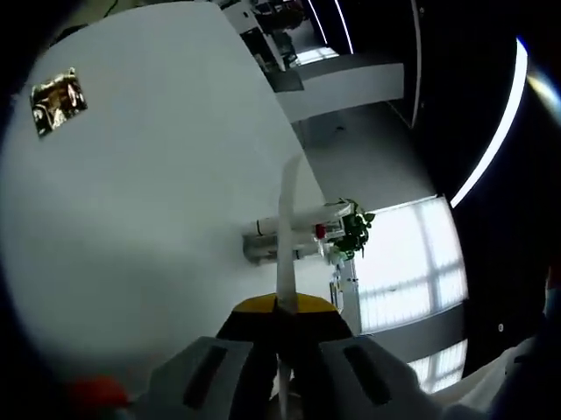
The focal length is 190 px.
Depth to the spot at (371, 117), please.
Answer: 10 ft
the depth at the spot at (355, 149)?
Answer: 10 ft
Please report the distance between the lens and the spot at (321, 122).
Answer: 11 ft
